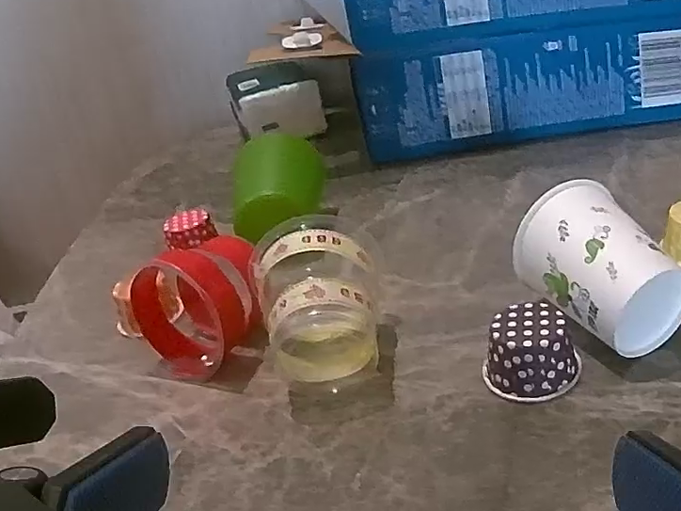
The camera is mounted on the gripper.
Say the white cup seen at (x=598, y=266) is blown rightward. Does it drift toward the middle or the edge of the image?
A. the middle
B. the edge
B
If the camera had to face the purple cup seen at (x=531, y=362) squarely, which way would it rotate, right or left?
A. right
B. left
A
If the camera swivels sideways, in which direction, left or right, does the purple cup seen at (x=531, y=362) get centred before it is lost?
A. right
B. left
A
